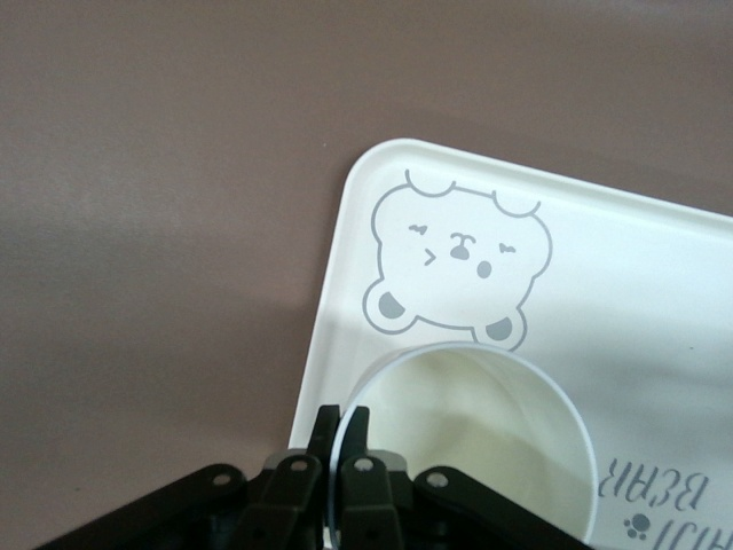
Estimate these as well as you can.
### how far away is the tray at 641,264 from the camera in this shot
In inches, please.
10.0 in

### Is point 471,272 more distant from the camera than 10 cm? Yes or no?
yes

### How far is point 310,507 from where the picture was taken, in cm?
10.5 cm

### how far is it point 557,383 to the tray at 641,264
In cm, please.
8.5 cm

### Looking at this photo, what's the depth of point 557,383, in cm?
25.4 cm

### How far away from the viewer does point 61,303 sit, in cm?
23.5 cm

